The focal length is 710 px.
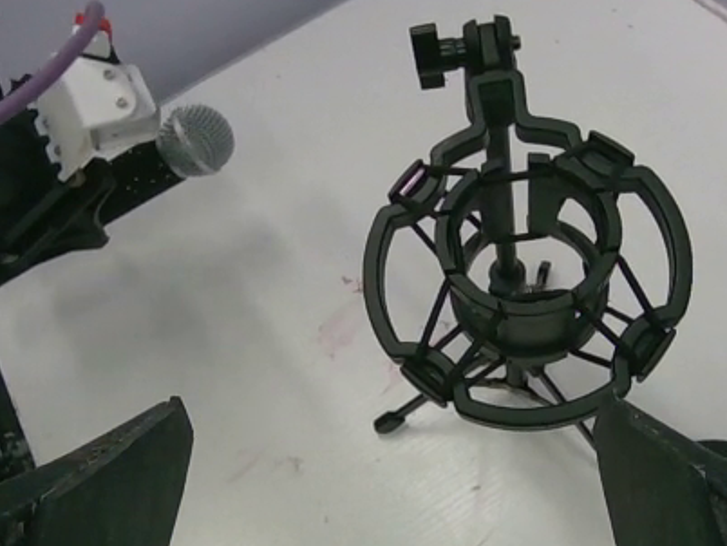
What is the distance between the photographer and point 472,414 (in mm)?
199

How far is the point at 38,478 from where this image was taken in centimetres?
10.5

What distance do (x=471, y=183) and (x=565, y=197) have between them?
0.03 meters

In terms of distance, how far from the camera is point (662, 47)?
64.2cm

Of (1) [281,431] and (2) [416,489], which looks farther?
(1) [281,431]

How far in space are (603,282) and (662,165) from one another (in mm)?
426

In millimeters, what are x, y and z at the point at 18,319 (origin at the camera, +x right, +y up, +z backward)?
(-297, -41, -635)

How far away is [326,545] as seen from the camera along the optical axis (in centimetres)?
47.0

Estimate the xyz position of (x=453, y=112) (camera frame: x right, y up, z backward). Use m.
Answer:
(0.082, 0.145, -0.654)

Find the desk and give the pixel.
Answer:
(290, 467)

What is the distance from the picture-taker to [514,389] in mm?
490

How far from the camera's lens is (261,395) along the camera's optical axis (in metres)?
0.54

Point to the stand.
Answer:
(525, 293)

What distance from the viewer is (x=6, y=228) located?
18.55 inches

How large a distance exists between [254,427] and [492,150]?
0.35 m

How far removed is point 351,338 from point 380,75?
0.936 feet

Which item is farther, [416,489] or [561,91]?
[561,91]

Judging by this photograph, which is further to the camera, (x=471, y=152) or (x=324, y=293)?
(x=324, y=293)

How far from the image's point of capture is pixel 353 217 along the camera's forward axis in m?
0.61
